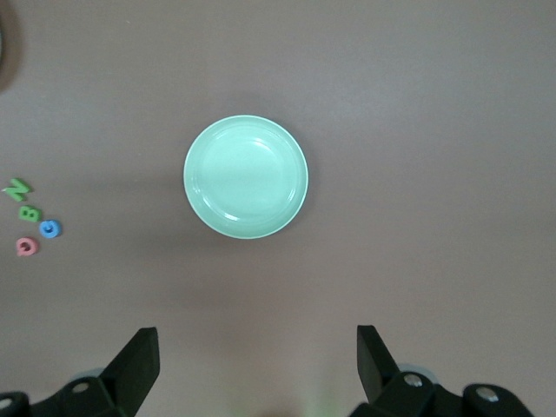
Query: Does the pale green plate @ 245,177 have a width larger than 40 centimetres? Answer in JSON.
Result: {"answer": false}
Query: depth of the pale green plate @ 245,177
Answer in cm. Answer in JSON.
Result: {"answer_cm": 55.6}
